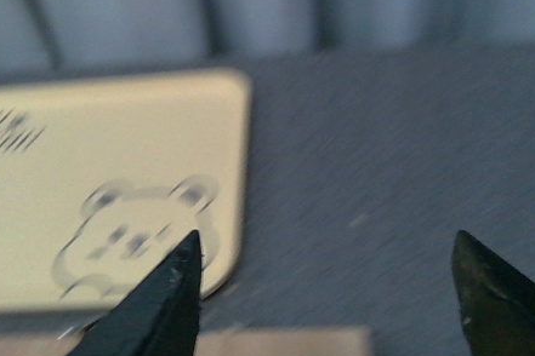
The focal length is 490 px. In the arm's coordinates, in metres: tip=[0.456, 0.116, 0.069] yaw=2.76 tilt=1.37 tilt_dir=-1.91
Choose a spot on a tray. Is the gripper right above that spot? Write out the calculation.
Tray: pixel (35, 190)
Where the gripper would land: below the image
Gap right in the image ≈ -0.234 m
Gap up in the image ≈ 0.187 m
Image right, in the arm's axes = (cos(yaw), sin(yaw)) = (cos(2.76), sin(2.76)) = (-0.928, 0.372)
Image up, in the arm's axes = (-sin(yaw), cos(yaw)) = (-0.372, -0.928)
Move = gap right · image right + gap up · image up = -0.234 · (-0.928, 0.372) + 0.187 · (-0.372, -0.928) = (0.148, -0.261) m
Target = tip + move = (0.456, 0.116) + (0.148, -0.261) = (0.604, -0.145) m
Length of the move = √(0.148² + (-0.261)²) = 0.300 m
Lined up (within 0.02 m)? 0.300 ≥ 0.02, so no
